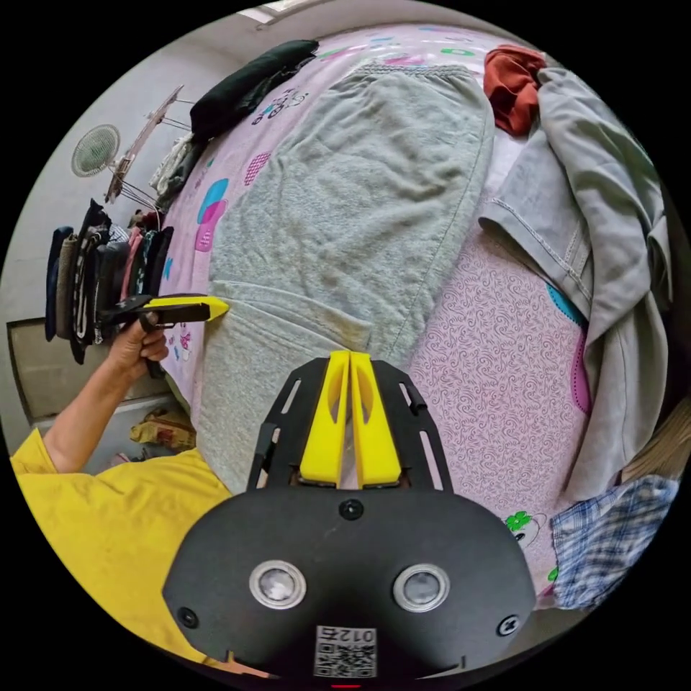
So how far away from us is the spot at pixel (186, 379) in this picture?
Looks like 40.9 centimeters.
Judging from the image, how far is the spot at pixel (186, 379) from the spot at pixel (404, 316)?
Looks like 52.0 centimeters.
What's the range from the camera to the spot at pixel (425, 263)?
Estimated at 16.5 centimeters.
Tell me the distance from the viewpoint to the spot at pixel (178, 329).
Its depth is about 42.2 centimeters.
